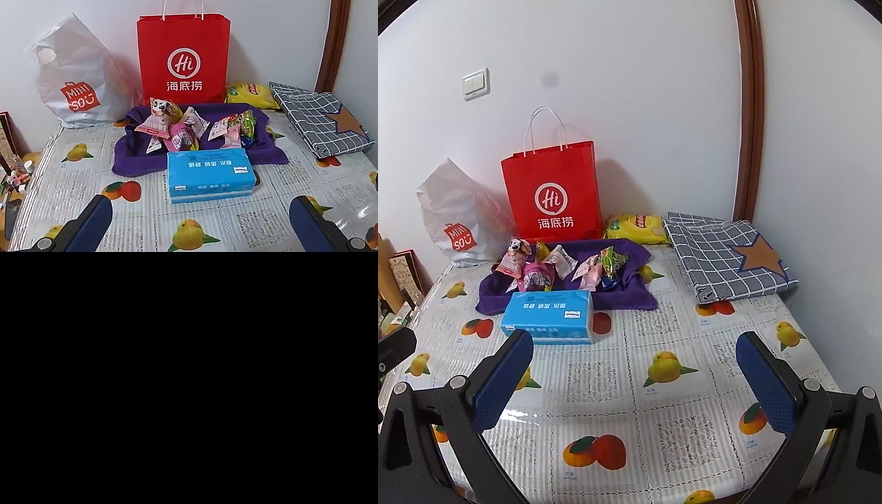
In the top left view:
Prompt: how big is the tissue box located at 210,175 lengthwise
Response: 15.4 centimeters

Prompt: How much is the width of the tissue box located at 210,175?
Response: 9.4 centimeters

